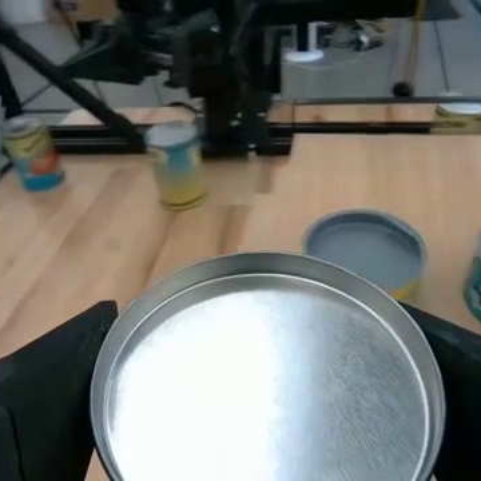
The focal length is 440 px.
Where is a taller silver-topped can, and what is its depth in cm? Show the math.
Position in the image: (265, 368)
Edges: (95, 366), (437, 366)
Span in the image = 437 - 95 = 342 px
Real span ≈ 6.7 cm
Depth = focal length · real span / span in the image = 440 · 6.7 / 342 = 8.6 cm
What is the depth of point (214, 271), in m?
0.11
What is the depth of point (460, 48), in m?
3.12
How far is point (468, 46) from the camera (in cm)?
314.4
